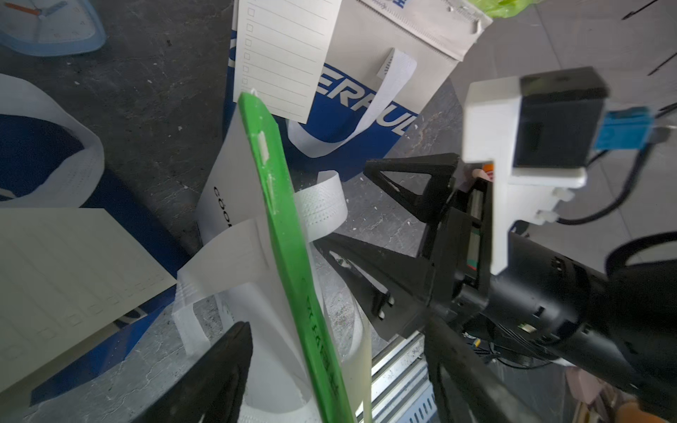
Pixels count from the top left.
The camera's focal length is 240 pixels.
wrist cam: the blue clock above or below the jaws' center line, how far
Use inches.
5.5in up
wrist cam: the lined receipt at (x=285, y=30) above or below the jaws' center line, how far
Use inches.
4.6in up
Is the lined receipt at (x=285, y=30) still farther away than 4in along the line the tool tip is pointing? (Y/N)
Y
